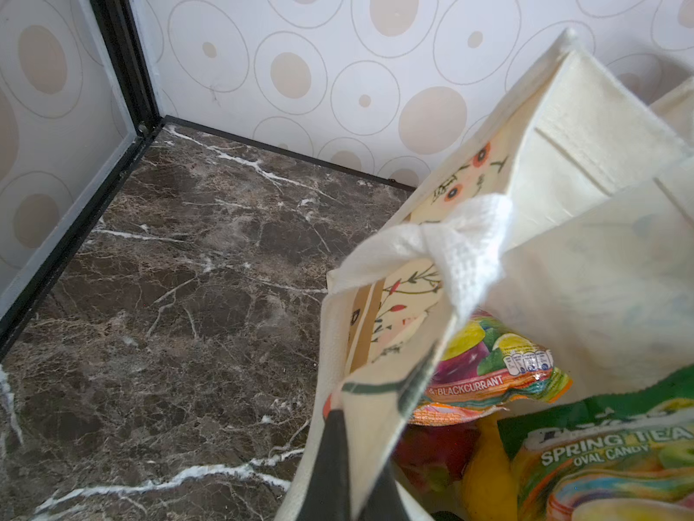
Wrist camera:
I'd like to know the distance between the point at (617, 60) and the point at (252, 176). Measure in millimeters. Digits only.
511
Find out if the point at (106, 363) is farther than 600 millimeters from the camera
no
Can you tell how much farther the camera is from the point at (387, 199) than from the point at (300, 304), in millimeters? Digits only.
134
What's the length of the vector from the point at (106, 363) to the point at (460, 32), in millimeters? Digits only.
520
